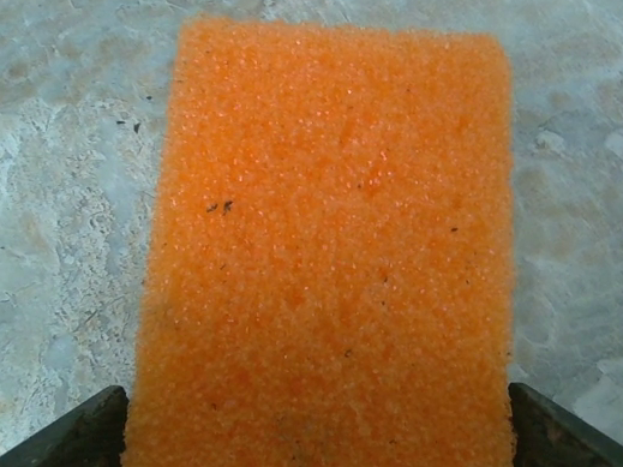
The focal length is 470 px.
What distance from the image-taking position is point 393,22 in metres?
0.119

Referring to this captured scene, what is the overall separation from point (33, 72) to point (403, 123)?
0.303 ft

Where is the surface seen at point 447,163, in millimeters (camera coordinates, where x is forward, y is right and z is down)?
(88, 25, -13)

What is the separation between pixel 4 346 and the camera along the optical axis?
0.101 m

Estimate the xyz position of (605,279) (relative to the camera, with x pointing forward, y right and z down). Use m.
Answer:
(0.105, 0.066, 0.010)

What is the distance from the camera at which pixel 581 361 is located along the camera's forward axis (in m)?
0.101

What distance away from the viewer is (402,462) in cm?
7.7

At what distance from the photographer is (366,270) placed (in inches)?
3.31

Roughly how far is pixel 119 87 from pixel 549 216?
0.107 meters

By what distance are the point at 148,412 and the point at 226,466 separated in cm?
1.6

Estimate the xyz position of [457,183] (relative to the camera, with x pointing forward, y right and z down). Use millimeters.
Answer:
(87, 27, -9)

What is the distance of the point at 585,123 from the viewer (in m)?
0.113

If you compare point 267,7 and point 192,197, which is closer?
point 192,197

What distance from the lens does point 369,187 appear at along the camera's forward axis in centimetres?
8.8

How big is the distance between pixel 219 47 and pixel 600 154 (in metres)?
0.091

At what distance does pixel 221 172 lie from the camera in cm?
8.8

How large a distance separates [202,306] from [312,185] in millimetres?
30

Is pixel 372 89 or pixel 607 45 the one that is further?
pixel 607 45

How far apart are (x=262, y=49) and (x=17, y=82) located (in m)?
0.066

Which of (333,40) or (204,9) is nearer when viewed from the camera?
(333,40)

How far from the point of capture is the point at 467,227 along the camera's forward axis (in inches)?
3.36
